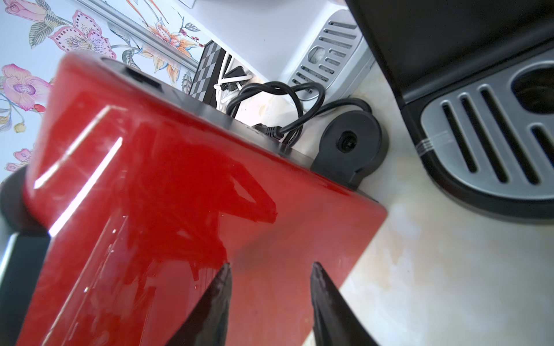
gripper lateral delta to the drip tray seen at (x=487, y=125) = 123 mm right
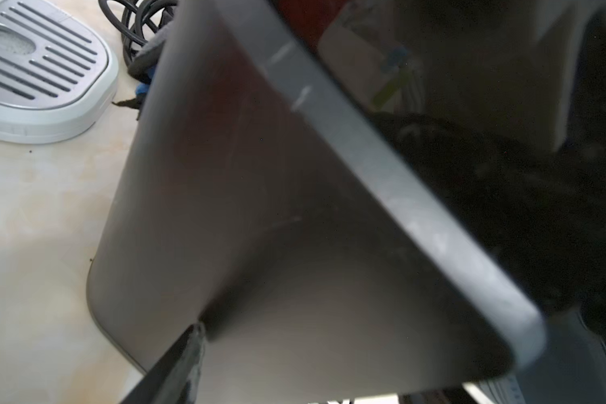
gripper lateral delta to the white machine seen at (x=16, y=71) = 182 mm left
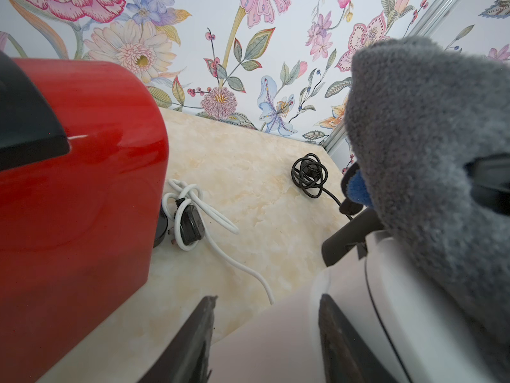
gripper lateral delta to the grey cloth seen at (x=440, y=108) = 50 mm right
